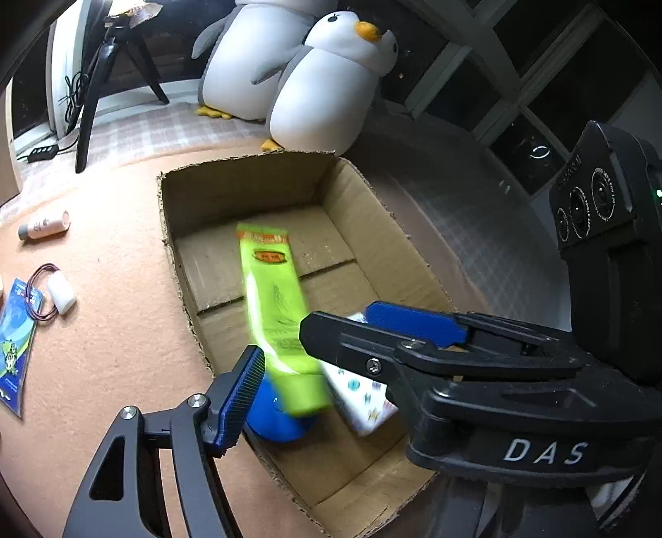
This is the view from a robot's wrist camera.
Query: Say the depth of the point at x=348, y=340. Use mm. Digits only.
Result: 90
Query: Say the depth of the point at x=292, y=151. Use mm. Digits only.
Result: 196
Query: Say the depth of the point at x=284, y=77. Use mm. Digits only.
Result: 217
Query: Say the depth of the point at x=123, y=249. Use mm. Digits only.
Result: 161
